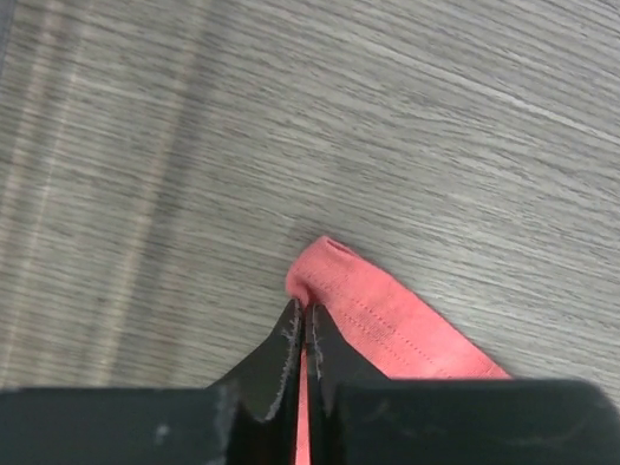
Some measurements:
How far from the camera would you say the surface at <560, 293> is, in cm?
The camera is 15.9 centimetres from the surface at <560, 293>.
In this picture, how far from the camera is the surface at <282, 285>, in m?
Roughly 0.151 metres from the viewpoint.
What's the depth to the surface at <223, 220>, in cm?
That's 14.7 centimetres.
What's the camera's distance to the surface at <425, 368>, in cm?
About 15.8 centimetres.
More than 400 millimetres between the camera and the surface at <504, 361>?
nope
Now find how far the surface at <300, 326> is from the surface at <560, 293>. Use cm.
Roughly 9.9 centimetres in a straight line.
